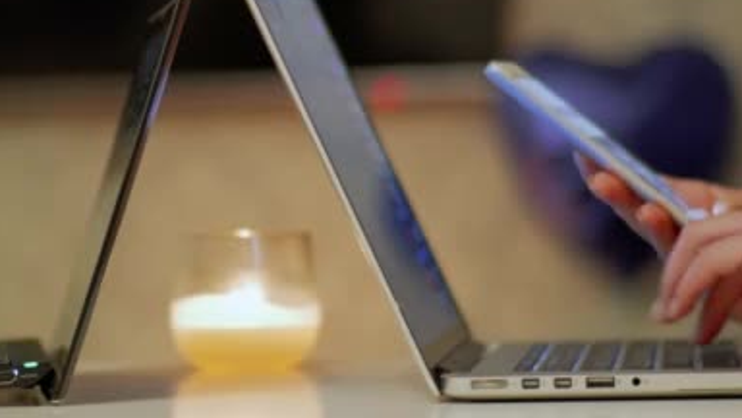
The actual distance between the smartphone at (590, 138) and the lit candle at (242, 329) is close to 19.2 centimeters.
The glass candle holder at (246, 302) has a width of 7.5 centimeters.
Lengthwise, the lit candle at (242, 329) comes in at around 6.9 centimeters.
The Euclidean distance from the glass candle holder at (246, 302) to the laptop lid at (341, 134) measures 12.9 centimeters.
